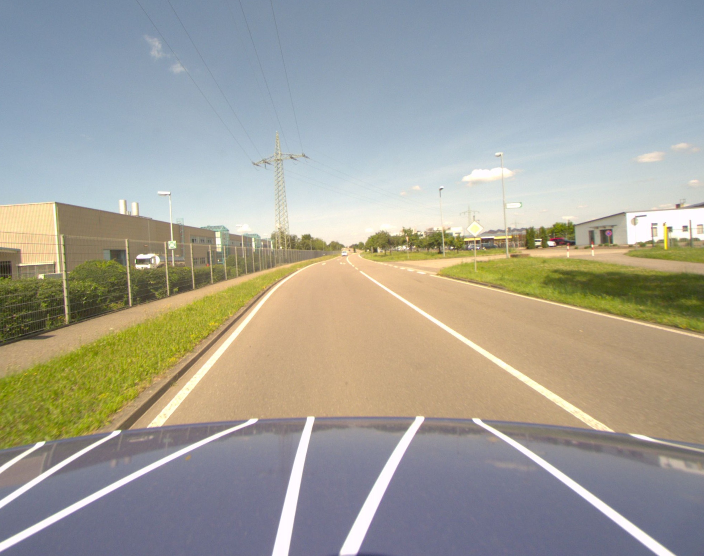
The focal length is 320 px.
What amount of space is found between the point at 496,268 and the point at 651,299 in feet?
33.2

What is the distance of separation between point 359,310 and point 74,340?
6.71 meters

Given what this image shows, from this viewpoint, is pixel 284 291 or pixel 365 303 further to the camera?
pixel 284 291

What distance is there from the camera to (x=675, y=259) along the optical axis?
19.3 metres

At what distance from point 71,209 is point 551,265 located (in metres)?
50.2

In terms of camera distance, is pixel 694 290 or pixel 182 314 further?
pixel 694 290

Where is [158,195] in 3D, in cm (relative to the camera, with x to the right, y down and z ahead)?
(-1519, -641, 2316)

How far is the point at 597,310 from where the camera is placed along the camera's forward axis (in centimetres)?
844

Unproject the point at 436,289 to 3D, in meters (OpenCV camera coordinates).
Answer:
(3.26, 0.43, 13.48)

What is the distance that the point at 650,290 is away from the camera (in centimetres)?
1122

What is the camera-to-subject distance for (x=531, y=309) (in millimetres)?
9185

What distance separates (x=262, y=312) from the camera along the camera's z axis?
9.11 metres

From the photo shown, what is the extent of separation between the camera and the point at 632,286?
12.0 meters

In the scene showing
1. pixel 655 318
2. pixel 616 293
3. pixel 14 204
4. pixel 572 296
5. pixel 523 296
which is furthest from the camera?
pixel 14 204

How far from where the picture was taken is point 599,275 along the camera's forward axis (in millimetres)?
14032

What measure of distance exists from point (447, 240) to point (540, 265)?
96.0 feet

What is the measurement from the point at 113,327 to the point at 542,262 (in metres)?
21.0

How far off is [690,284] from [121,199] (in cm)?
8018

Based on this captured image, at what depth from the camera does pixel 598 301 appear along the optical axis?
957 cm

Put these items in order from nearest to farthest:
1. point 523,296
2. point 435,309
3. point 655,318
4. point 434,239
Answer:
point 655,318, point 435,309, point 523,296, point 434,239

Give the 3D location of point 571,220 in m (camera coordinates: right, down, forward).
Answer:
(51.43, -13.88, 83.86)

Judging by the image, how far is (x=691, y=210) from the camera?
51038 millimetres

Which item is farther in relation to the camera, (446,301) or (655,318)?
(446,301)
